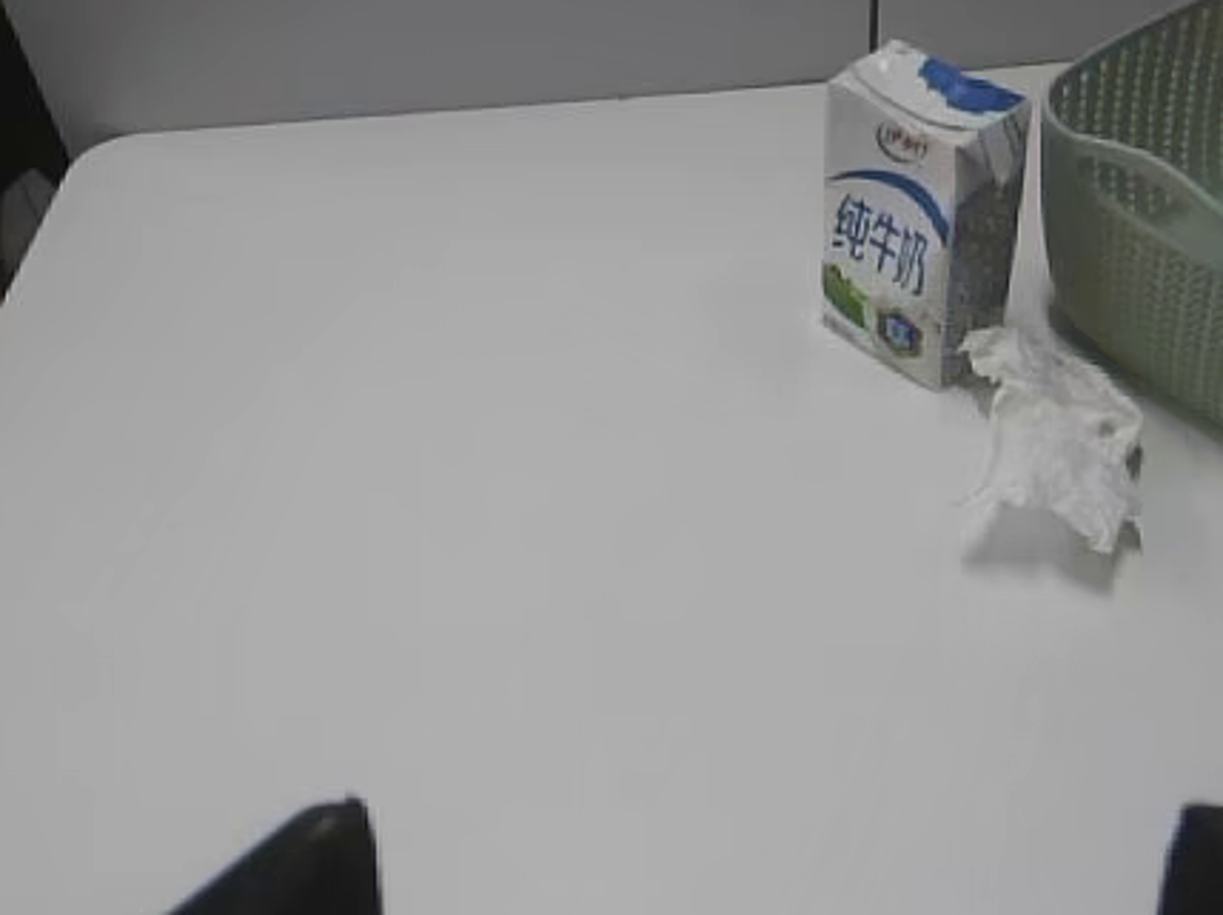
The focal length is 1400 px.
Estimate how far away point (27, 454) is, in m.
0.53
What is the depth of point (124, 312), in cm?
58.6
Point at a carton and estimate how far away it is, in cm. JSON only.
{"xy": [919, 215], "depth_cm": 49.5}
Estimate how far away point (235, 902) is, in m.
0.10
